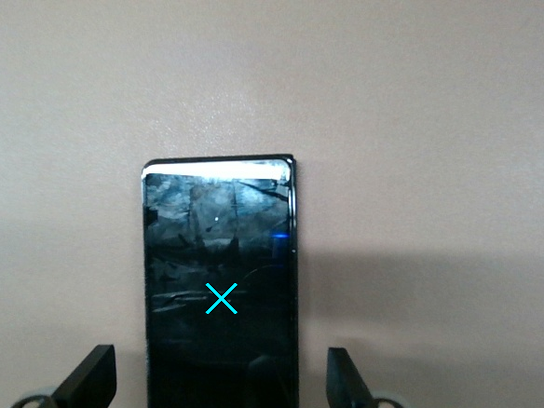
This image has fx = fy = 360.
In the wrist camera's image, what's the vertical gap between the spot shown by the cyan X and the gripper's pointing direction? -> Up: 2.5 cm
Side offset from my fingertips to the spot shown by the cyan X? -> Left: 0.2 cm
